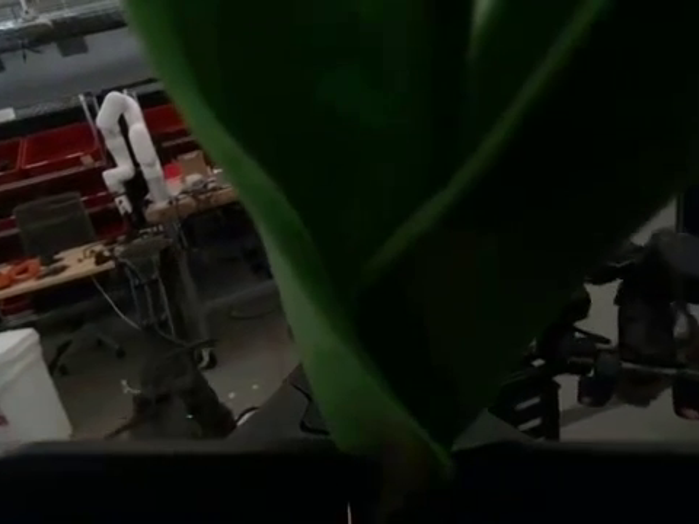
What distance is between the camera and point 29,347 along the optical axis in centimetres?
209.5

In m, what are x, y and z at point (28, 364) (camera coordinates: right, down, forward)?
(-1.503, 0.481, 2.085)

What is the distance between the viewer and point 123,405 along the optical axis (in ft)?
8.095

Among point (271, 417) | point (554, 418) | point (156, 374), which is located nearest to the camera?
point (271, 417)

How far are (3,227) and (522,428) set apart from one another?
11.465ft

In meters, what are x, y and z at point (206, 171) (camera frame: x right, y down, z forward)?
(-0.845, -0.535, 2.720)

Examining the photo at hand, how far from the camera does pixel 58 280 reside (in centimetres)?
235.7

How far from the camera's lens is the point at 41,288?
235.7 centimetres

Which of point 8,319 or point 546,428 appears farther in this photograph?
point 8,319

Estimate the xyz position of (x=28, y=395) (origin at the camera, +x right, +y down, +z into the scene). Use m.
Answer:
(-1.507, 0.626, 2.090)

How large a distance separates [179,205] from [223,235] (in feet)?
4.167

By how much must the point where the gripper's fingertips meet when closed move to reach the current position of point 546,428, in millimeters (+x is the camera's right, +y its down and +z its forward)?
(329, 261, 703)

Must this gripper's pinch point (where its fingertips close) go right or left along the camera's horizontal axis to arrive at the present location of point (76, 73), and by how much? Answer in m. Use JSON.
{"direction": "left", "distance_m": 2.351}

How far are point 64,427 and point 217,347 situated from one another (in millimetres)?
902

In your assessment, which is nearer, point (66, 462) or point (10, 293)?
point (66, 462)

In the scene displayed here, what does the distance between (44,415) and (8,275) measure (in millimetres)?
839

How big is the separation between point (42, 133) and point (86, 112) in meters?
0.334

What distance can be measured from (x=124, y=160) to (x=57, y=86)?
2.340 metres

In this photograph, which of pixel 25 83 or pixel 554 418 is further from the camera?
pixel 25 83

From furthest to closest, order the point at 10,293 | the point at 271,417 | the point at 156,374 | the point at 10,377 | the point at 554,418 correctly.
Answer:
the point at 10,293, the point at 10,377, the point at 554,418, the point at 156,374, the point at 271,417

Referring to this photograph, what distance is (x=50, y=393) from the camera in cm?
221.8

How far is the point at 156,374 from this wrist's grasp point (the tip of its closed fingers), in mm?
476

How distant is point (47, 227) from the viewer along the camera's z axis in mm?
2947

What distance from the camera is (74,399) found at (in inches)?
101.55

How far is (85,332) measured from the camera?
10.846 feet

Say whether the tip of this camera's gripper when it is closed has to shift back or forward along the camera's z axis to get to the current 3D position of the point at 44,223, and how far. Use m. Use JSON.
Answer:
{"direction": "forward", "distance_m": 2.838}

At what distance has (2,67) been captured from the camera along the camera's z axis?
145.83 inches
